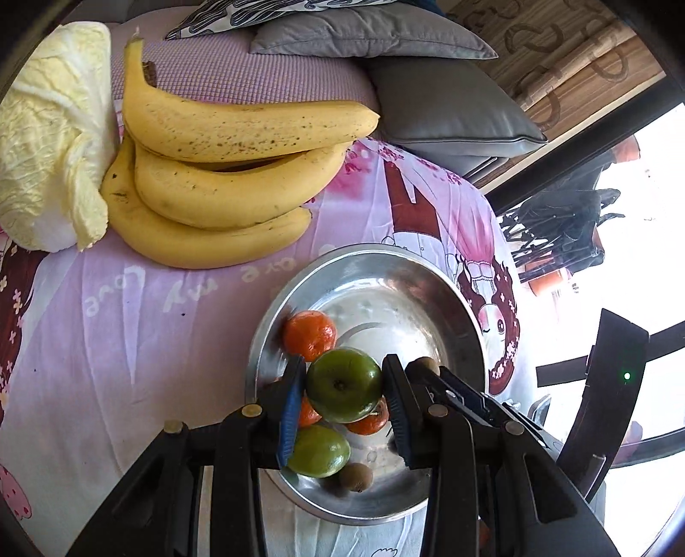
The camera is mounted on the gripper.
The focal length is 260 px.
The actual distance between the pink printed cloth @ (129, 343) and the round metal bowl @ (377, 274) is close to 21cm.
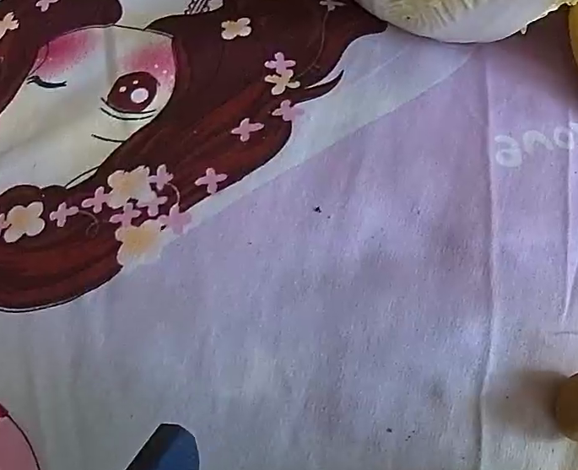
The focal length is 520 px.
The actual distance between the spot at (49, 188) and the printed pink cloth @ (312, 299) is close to 11cm.
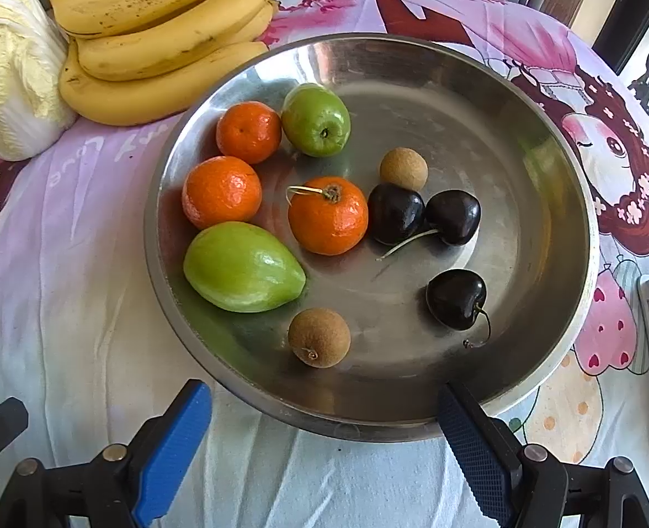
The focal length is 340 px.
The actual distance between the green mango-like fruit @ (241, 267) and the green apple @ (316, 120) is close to 9cm.
